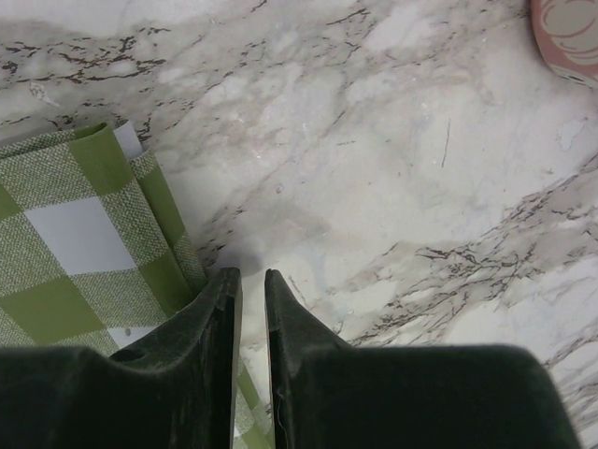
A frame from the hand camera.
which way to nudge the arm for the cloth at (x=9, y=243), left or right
left
